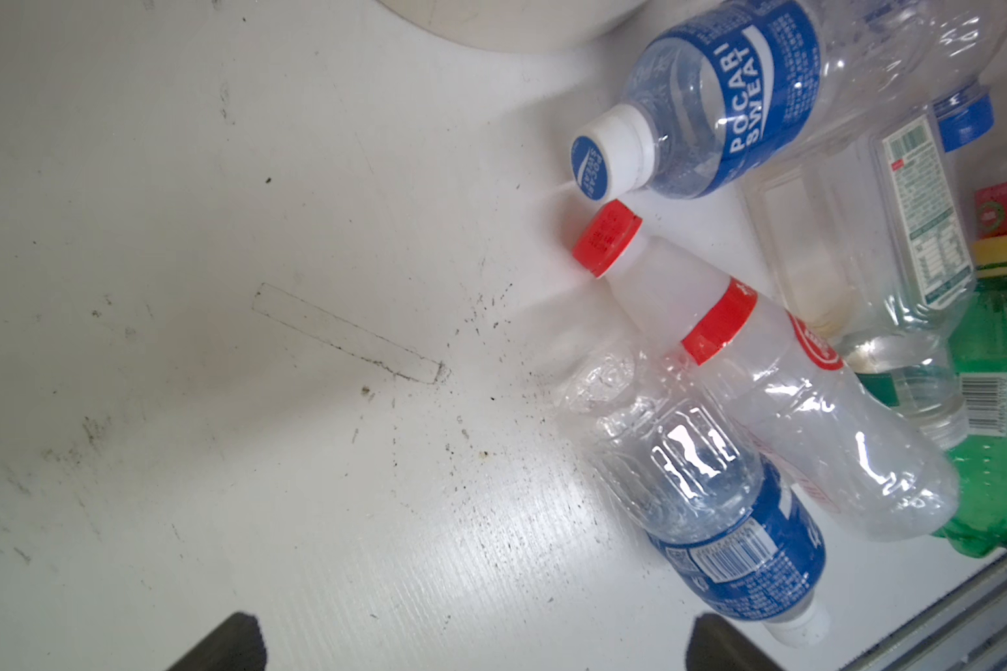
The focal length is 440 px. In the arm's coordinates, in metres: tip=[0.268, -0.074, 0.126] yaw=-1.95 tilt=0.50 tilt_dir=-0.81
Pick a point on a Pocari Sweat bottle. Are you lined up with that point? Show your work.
Pocari Sweat bottle: pixel (711, 503)
Going straight down, the gripper lands at: (422, 500)
Gap right in the image: about 0.108 m
Gap up in the image: about 0.007 m
Image right, in the arm's axes = (cos(yaw), sin(yaw)) = (cos(-1.95), sin(-1.95)) = (-0.370, -0.929)
Image up, in the arm's axes = (-sin(yaw), cos(yaw)) = (0.929, -0.370)
Move = gap right * image right + gap up * image up = 0.108 * (-0.370, -0.929) + 0.007 * (0.929, -0.370) = (-0.033, -0.103) m
New position = tip + move = (0.268, -0.074) + (-0.033, -0.103) = (0.235, -0.177) m
Distance to move = sqrt((-0.033)^2 + (-0.103)^2) = 0.108 m
Lined up (within 0.02 m)? 0.108 >= 0.02, so no
